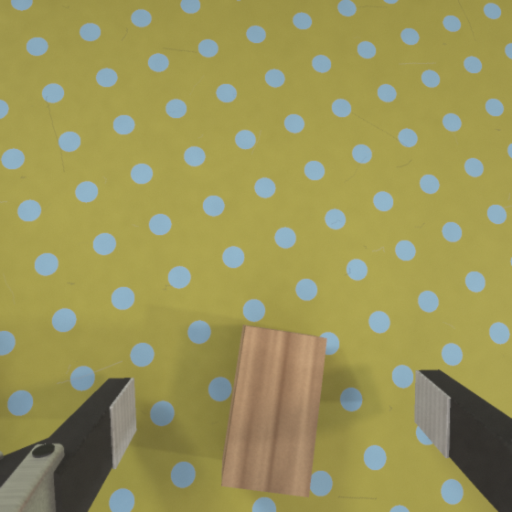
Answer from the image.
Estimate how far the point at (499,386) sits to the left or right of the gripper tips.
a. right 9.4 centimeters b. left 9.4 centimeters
a
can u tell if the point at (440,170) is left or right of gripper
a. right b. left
a
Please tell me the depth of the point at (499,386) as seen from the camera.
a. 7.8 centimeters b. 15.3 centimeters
b
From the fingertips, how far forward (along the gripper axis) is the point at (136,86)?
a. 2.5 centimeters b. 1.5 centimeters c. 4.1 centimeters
c
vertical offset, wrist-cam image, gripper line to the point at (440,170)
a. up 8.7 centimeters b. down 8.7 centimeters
a
